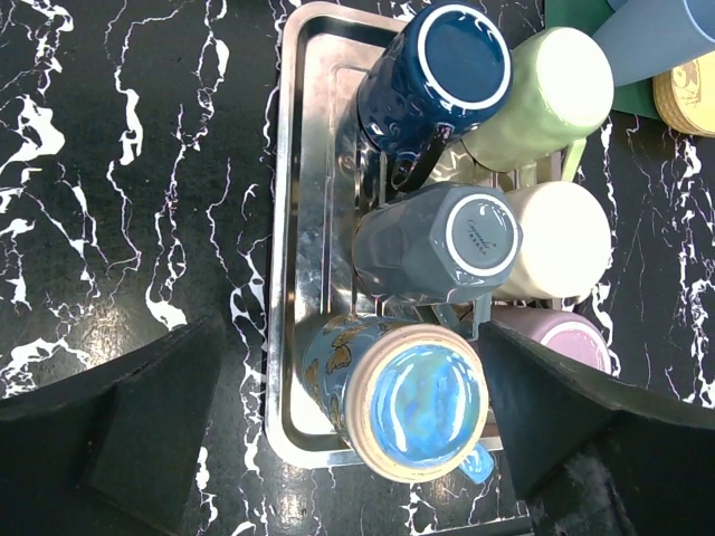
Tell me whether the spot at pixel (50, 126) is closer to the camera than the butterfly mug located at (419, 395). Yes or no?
no
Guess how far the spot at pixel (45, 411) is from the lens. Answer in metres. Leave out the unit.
0.066
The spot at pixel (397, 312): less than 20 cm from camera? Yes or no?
no
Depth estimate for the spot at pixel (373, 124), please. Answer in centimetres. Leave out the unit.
32.9
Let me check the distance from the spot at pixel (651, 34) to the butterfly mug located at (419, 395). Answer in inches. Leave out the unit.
14.0
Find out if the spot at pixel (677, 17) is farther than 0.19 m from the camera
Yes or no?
yes
